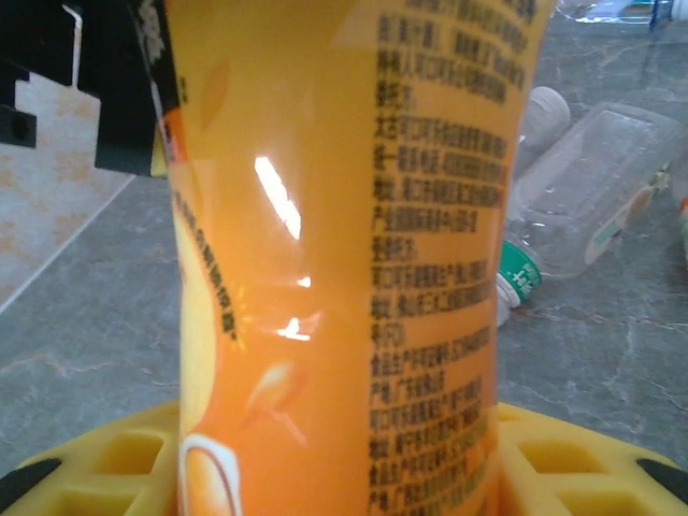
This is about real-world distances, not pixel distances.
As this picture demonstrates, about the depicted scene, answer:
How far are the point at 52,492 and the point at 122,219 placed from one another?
1.786 feet

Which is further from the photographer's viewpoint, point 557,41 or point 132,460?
point 557,41

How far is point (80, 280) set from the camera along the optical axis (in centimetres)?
49.2

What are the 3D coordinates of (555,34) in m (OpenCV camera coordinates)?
(0.204, -0.217, 0.410)

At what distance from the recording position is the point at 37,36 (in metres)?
0.10

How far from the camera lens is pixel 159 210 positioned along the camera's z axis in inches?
20.11

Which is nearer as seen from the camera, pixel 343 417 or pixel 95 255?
pixel 343 417

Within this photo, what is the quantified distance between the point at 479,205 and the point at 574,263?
0.724 ft

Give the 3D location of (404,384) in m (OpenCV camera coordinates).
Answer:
(0.007, 0.016, 0.051)

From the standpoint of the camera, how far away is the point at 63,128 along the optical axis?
0.59 meters

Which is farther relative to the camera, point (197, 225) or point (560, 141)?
point (560, 141)

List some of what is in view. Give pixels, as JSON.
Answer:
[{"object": "clear green-labelled bottle", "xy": [581, 204]}]

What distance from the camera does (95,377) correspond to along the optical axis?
15.18 inches

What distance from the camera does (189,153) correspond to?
5.2 centimetres

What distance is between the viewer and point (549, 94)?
1.001 feet

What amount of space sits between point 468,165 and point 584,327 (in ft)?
0.77

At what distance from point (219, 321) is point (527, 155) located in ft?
0.88

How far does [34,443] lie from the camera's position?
369 millimetres
